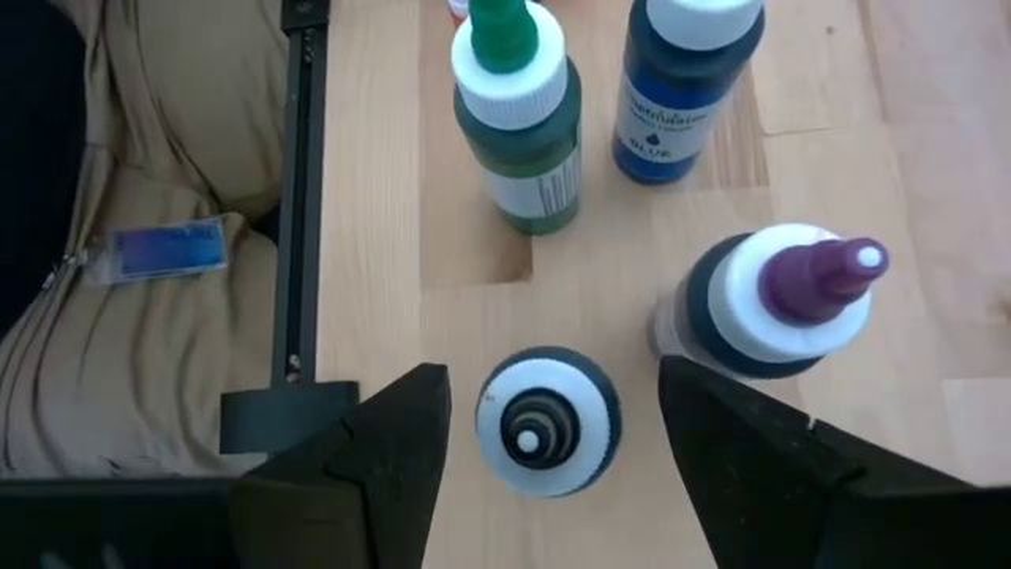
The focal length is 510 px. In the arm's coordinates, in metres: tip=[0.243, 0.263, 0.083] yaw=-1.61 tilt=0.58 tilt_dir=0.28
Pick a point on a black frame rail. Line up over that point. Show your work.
Black frame rail: at (300, 188)
Going straight down, the gripper lands at: (557, 374)
Error right in the image ≈ -0.122 m
Error up in the image ≈ 0.083 m
Image right, in the arm's axes = (cos(yaw), sin(yaw)) = (cos(-1.61), sin(-1.61)) = (-0.039, -0.999)
Image up, in the arm's axes = (-sin(yaw), cos(yaw)) = (0.999, -0.039)
Move = error right × image right + error up × image up = -0.122 × (-0.039, -0.999) + 0.083 × (0.999, -0.039) = (0.088, 0.119) m
Target = tip + move = (0.243, 0.263) + (0.088, 0.119) = (0.331, 0.382) m
Length of the move = √(0.088² + 0.119²) = 0.148 m
Lined up already (within 0.02 m)? 0.148 ≥ 0.02, so no
